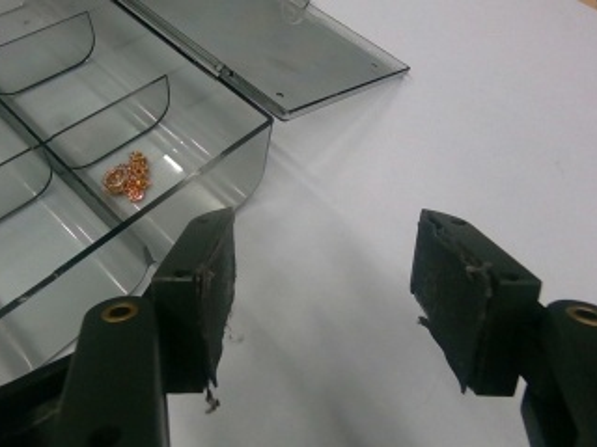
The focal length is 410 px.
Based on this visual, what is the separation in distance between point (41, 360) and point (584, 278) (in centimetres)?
22.6

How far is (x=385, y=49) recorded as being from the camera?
0.255 metres

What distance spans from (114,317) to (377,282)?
0.122 metres

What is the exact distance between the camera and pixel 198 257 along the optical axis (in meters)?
0.076

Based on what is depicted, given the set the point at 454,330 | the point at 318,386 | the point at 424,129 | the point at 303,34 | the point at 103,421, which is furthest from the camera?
the point at 303,34

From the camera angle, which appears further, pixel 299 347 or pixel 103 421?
pixel 299 347

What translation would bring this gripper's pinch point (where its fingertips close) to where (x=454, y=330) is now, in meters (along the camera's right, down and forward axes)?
(0.026, 0.015, -0.030)

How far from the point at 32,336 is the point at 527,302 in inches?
5.84

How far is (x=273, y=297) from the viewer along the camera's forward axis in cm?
16.0

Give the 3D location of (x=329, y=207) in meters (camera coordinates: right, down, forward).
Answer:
(0.014, -0.007, 0.186)

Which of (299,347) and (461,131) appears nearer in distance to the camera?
(299,347)

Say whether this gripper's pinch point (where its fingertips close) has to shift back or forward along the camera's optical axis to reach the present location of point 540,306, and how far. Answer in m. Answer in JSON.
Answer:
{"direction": "back", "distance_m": 0.042}

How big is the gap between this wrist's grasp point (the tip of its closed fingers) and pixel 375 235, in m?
0.076

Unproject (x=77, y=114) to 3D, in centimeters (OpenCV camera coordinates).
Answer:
(-10.5, -5.2, 18.8)

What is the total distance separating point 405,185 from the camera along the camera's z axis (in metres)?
0.200

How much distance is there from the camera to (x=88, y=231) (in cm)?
15.9

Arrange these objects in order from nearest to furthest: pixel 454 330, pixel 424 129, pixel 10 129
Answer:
pixel 454 330, pixel 10 129, pixel 424 129

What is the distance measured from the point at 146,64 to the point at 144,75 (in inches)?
0.43

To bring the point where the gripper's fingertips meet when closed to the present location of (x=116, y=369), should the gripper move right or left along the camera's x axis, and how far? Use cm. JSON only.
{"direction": "left", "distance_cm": 3.0}

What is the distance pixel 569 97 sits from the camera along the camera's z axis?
26.0 cm

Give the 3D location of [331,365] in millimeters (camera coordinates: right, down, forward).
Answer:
(12, 53, 150)

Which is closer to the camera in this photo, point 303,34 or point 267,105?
point 267,105

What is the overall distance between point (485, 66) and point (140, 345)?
10.86 inches

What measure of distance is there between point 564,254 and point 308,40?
0.596ft

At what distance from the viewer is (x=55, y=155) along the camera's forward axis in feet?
0.523

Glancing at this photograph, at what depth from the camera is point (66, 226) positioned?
0.158 meters

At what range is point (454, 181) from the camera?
20.7 centimetres
